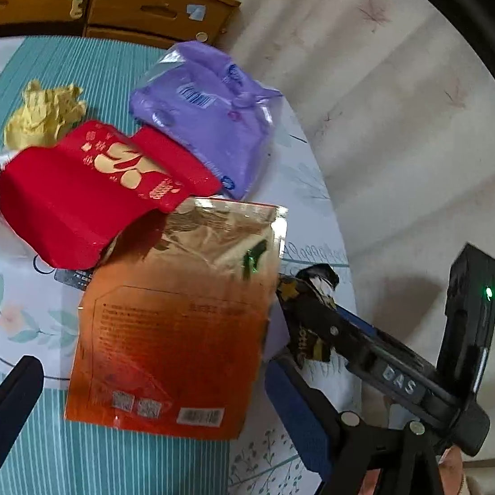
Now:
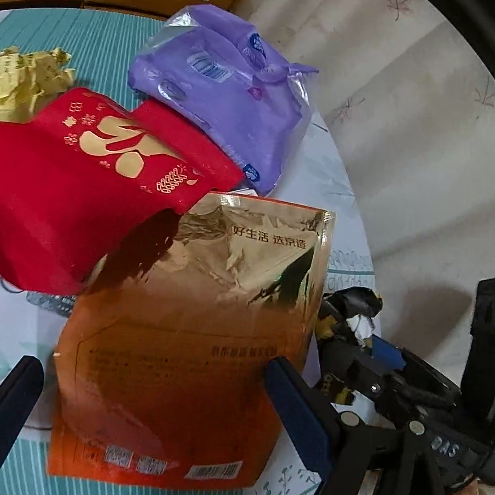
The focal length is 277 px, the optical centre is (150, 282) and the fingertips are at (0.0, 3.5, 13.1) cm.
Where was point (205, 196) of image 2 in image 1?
[185, 200]
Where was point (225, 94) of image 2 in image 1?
[208, 118]
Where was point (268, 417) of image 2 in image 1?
[243, 367]
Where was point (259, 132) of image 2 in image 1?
[236, 148]
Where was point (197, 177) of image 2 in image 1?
[179, 187]
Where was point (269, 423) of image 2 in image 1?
[245, 373]
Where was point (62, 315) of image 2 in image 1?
[81, 289]
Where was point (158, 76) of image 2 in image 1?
[152, 106]
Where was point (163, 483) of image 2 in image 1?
[159, 429]
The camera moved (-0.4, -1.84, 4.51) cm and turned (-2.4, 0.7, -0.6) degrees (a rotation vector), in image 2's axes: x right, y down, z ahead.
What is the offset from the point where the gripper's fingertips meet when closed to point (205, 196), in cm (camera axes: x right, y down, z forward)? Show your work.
Same point in image 1: (185, 200)
Lens distortion: small
With the camera's turn undone = (185, 200) rotated by (2.4, -0.7, 0.6) degrees = (183, 188)
Parallax in x = 183 - 205 = -22 px
Pixels from centre = 183 - 150 = 33 px
Depth = (focal length * move right - pixels from centre * move ahead) / parallax = (277 * (-0.4) - 33 * 4.51) / (-22) = (-110.8 - 148.83) / (-22) = -259.63 / (-22) = 11.8 cm
Right of the camera = (x - centre x) * depth / focal length = (205 - 150) * 11.8 / 277 = 2.3 cm
Down from the camera = (y - centre y) * depth / focal length = (196 - 282) * 11.8 / 277 = -3.7 cm
Offset = (right, down, depth) - fingertips = (2.3, -3.7, 11.8) - (0.0, 3.5, 13.1) = (2.3, -7.2, -1.3) cm
Would closing now pinch that exact spot? no
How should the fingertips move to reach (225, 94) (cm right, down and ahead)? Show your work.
Same point in image 1: (208, 118)
Lens distortion: too large to triangulate
Depth by eye ~ 15.9 cm
Right of the camera ~ 5.3 cm
Down from the camera ~ -13.4 cm
Offset = (right, down, depth) - fingertips = (5.3, -13.4, 15.9) - (0.0, 3.5, 13.1) = (5.3, -16.9, 2.8) cm
Would closing now pinch that exact spot? no
